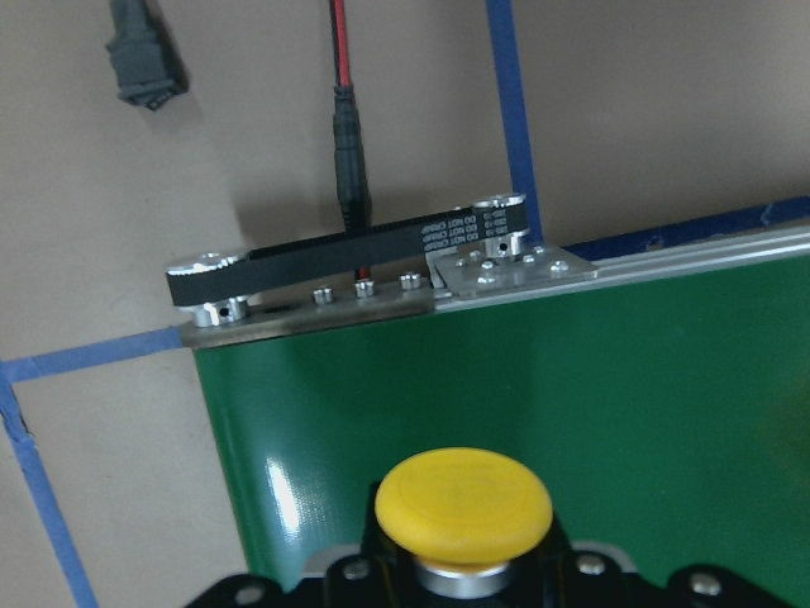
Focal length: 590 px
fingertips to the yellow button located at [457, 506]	1.3in
